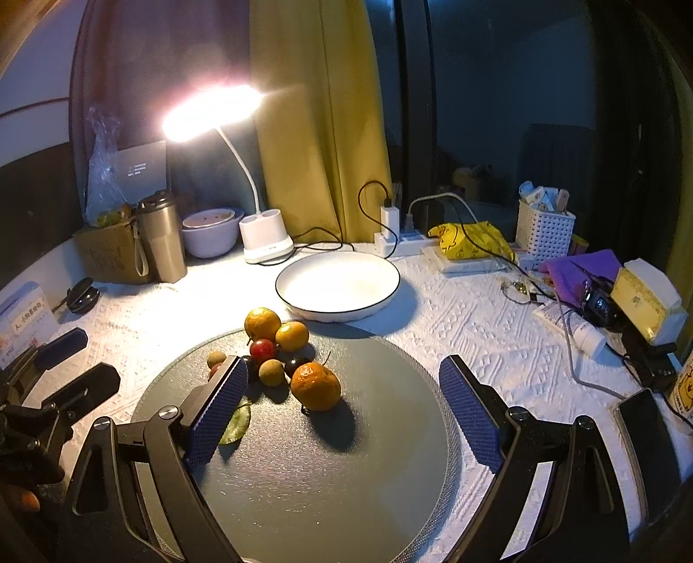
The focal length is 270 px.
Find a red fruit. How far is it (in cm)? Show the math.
Position in the image: (263, 350)
Opposite edges: (250, 356), (276, 344)
Apparent span = √((276 − 250)² + (356 − 344)²) = 29 px
Real span ≈ 3.0 cm
Distance from the camera = focal length × real span / apparent span = 270 × 3.0 / 29 = 27.9 cm
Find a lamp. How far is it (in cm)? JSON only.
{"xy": [260, 242], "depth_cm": 52.5}
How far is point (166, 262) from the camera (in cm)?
41.3
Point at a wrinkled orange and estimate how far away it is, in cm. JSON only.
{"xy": [315, 386], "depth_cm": 20.1}
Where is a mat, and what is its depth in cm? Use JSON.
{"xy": [325, 485], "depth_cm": 15.7}
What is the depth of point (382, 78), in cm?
41.9
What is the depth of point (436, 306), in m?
0.350
